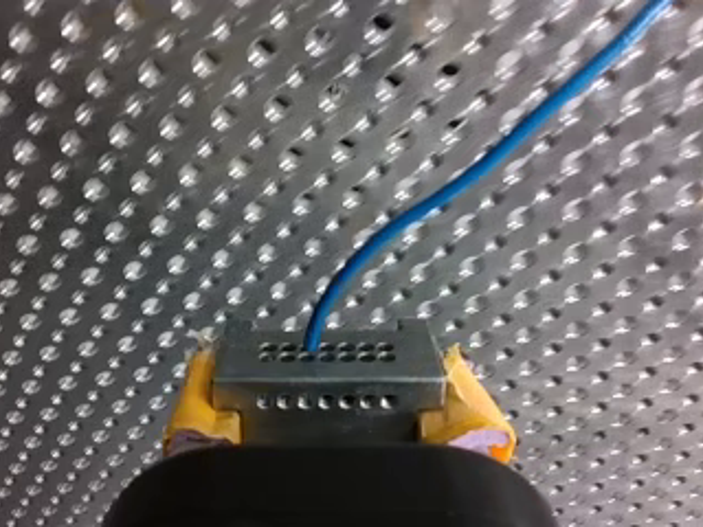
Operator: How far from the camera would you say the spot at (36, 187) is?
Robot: 25.8 cm
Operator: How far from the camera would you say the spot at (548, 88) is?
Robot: 23.0 cm
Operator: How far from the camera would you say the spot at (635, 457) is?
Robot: 33.8 cm
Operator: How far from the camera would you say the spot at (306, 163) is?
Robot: 24.9 cm
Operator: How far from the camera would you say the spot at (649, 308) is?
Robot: 28.4 cm
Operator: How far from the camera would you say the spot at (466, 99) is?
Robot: 23.4 cm
